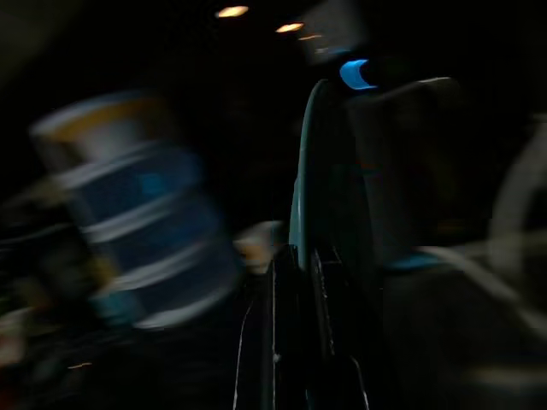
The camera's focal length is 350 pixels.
What's the depth of the spot at column 441, row 271 in this frame? A rough figure will do. Reply in plain English.
Answer: I'd estimate 46 centimetres.
Would you say the spot at column 302, row 196 or the spot at column 325, row 202 is farther from the camera? Reply in plain English.
Answer: The spot at column 325, row 202 is the farther one.
Give me the depth of the spot at column 312, row 140. A rough figure will do. Reply in plain English.
Answer: Approximately 13 centimetres.
I need to know which is nearer the camera, the spot at column 278, row 280 or the spot at column 450, row 260. Reply in plain English.
Answer: Closer: the spot at column 278, row 280
Depth of the spot at column 263, row 293 from the viewer? A rough figure will do. Reply in plain English.
Answer: Roughly 8 centimetres from the viewpoint.
How far is the spot at column 302, row 196 from the spot at column 450, row 260? A rough figure will do. Reply in plain English.
Answer: 43 centimetres or so.
